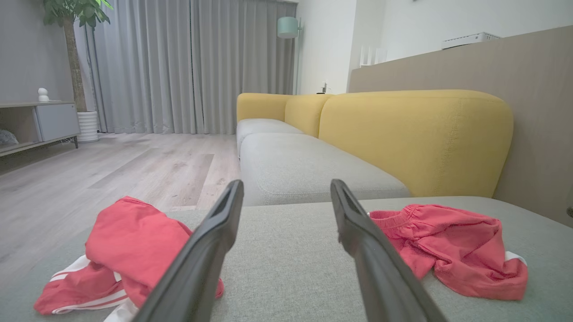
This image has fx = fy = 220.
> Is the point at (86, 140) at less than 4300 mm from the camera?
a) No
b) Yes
b) Yes
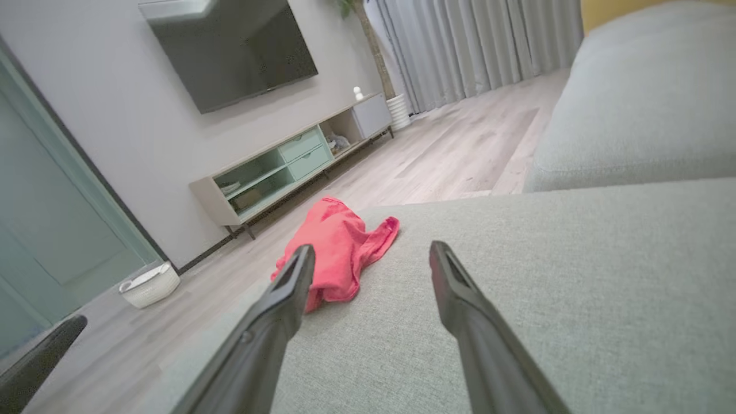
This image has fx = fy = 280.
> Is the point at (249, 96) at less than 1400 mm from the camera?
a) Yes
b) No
b) No
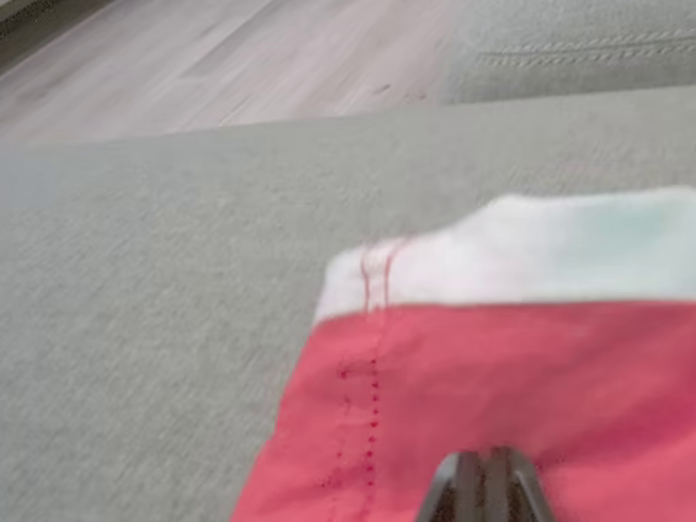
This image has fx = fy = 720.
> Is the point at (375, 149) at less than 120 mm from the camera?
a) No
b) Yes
a) No
